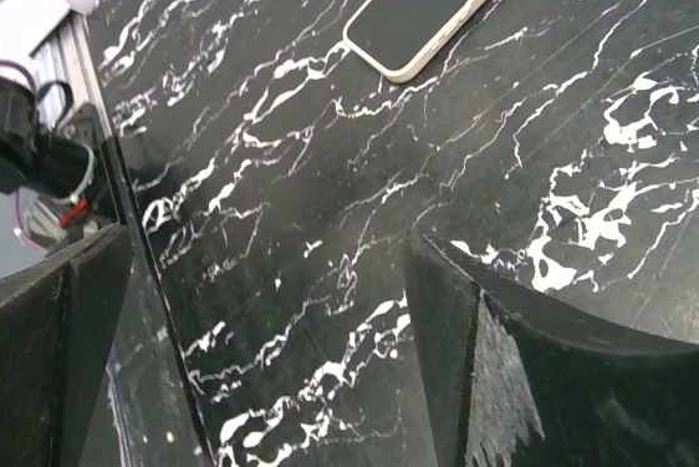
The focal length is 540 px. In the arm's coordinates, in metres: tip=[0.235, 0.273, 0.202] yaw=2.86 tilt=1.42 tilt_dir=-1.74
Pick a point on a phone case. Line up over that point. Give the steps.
Phone case: at (398, 75)
Spot straight below the gripper: (480, 346)
Error right in the image ≈ -0.018 m
Error up in the image ≈ 0.177 m
Image right, in the arm's axes = (cos(yaw), sin(yaw)) = (cos(2.86), sin(2.86)) = (-0.961, 0.278)
Image up, in the arm's axes = (-sin(yaw), cos(yaw)) = (-0.278, -0.961)
Move = error right * image right + error up * image up = -0.018 * (-0.961, 0.278) + 0.177 * (-0.278, -0.961) = (-0.032, -0.175) m
Goal = tip + move = (0.235, 0.273) + (-0.032, -0.175) = (0.203, 0.098) m
Distance to move = sqrt((-0.032)^2 + (-0.175)^2) = 0.178 m
Lined up before moving (within 0.02 m)? 0.178 >= 0.02, so no
